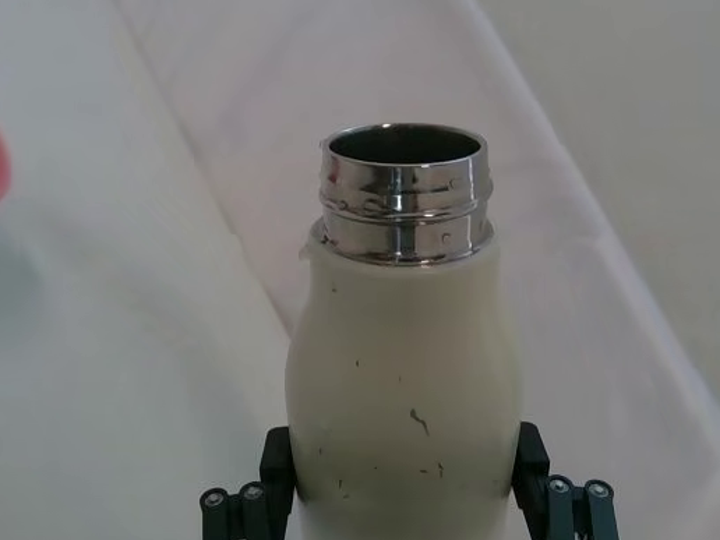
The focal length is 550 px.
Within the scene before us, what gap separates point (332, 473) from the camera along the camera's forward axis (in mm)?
141

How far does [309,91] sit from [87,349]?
0.982 ft

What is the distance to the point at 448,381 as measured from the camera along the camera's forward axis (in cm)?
12.7

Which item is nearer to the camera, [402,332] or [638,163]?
[402,332]

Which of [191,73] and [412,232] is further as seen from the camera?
[191,73]

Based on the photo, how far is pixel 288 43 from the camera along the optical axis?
1.632ft

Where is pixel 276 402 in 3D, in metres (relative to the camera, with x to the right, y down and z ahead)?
(-0.067, 0.107, 0.446)

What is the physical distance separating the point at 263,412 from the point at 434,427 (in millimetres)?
316

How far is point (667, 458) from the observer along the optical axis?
17.00 inches

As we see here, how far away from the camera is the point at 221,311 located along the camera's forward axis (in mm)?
443

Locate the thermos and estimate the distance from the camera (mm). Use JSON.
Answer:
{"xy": [405, 409], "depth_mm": 128}

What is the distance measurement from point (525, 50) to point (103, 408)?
0.481 m

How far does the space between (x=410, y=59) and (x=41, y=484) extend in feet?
1.307

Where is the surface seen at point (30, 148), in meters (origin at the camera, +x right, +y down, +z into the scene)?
(-0.204, -0.075, 0.345)

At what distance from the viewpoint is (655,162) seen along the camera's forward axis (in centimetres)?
50.9

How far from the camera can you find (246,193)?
0.526m

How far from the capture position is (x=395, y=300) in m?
0.120

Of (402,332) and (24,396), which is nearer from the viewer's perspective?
(402,332)
